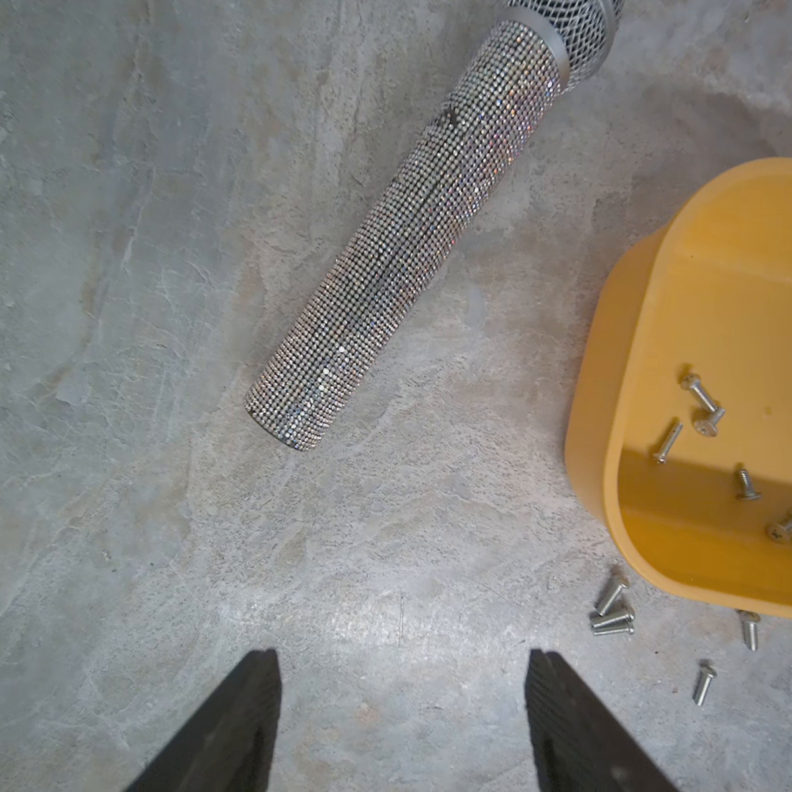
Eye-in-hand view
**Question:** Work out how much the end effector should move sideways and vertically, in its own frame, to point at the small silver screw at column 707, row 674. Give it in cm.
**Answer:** right: 17.4 centimeters and down: 15.6 centimeters

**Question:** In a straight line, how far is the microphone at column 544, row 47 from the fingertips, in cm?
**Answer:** about 20.6 centimeters

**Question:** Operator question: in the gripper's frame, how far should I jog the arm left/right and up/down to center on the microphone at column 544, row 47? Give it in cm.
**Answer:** right: 5.3 centimeters and up: 12.8 centimeters

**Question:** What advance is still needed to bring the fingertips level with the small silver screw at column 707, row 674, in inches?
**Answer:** about 4.0 inches

